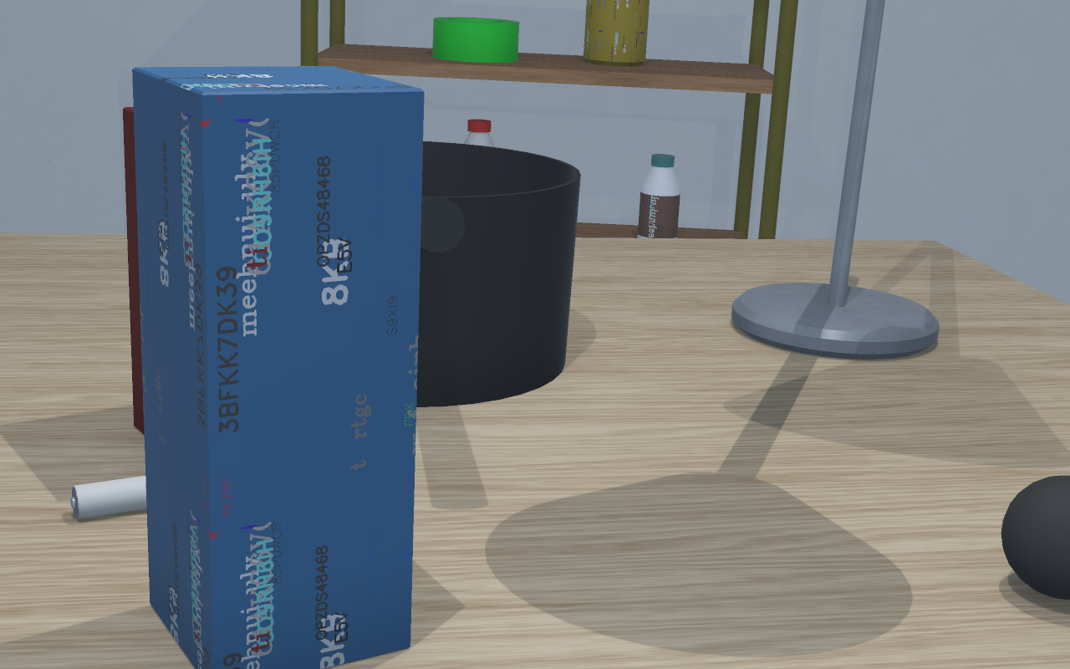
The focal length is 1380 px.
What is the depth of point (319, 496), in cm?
45.6
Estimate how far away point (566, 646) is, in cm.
49.8
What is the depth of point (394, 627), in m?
0.486
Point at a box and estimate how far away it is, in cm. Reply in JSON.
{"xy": [279, 359], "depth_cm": 43.5}
